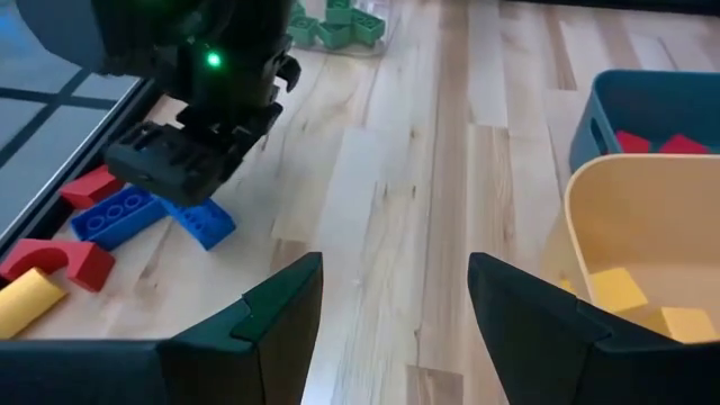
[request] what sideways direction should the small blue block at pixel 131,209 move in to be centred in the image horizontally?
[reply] right
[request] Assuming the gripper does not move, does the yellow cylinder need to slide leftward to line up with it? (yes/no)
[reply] no
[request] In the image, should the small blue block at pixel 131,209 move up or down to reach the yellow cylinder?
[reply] down
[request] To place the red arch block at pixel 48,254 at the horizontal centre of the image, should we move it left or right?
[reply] right
